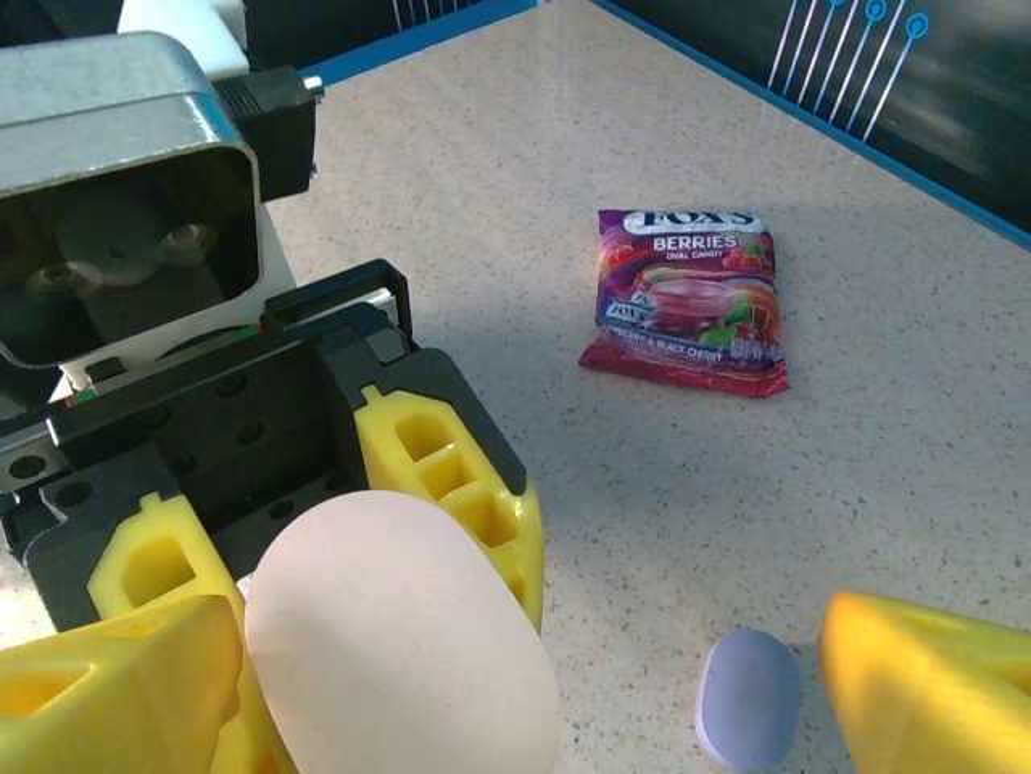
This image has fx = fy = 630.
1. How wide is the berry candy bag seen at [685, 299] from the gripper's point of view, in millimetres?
115 millimetres
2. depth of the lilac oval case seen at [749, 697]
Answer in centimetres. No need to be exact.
27 centimetres
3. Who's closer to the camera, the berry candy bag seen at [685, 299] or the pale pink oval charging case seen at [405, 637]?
The pale pink oval charging case
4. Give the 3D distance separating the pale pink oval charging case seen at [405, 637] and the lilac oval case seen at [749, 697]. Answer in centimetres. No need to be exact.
23 centimetres
